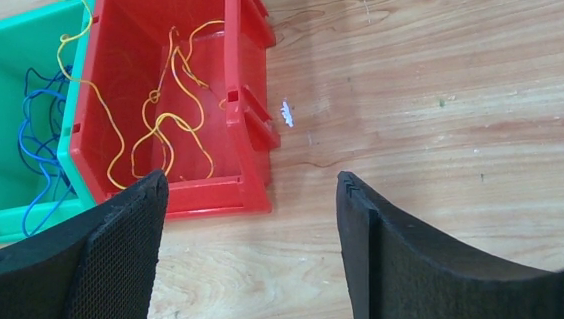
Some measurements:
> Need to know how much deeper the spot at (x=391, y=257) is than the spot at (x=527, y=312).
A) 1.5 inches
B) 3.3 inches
A
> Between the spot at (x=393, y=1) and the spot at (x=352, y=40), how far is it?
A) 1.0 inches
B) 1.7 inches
B
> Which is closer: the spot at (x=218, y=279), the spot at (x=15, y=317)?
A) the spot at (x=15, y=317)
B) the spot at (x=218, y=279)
A
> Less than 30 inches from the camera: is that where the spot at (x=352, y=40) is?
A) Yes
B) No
A
